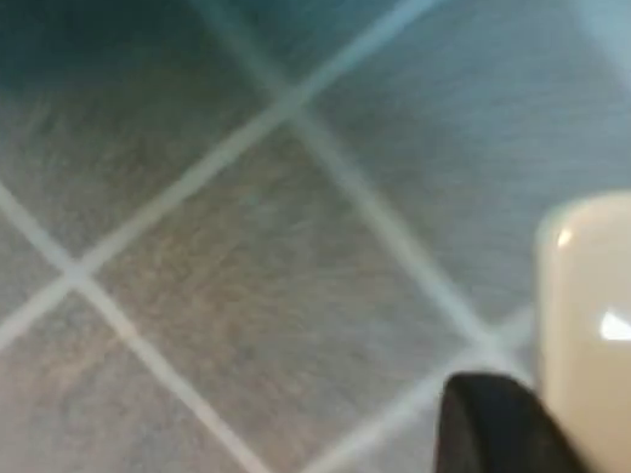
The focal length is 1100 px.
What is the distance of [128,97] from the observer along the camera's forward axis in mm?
146

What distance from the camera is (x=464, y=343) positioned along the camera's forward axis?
16.6cm

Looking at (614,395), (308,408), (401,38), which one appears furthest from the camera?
(308,408)

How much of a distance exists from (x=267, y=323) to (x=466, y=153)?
0.124 ft

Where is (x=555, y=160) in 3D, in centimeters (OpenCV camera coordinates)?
(3.2, -1.0, 15.5)

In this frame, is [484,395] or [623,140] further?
[623,140]

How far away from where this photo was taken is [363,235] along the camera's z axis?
0.157 m

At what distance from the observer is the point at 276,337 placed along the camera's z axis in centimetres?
16.3

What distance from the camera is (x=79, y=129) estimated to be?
5.82 inches

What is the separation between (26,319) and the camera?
159mm

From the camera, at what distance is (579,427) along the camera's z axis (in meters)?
0.104

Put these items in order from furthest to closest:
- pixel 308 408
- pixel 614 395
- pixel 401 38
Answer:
1. pixel 308 408
2. pixel 401 38
3. pixel 614 395

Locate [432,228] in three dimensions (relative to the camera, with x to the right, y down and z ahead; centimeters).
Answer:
(1.6, -0.1, 15.8)

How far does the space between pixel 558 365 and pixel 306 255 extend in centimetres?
5.8

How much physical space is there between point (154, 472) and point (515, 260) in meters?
0.063

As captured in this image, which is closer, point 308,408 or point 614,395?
point 614,395

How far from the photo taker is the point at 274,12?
0.468ft

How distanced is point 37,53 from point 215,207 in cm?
3.3

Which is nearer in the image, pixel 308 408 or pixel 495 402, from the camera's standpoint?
pixel 495 402

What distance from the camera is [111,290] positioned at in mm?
158

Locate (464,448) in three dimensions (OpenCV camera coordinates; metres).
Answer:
(0.013, 0.019, 0.100)
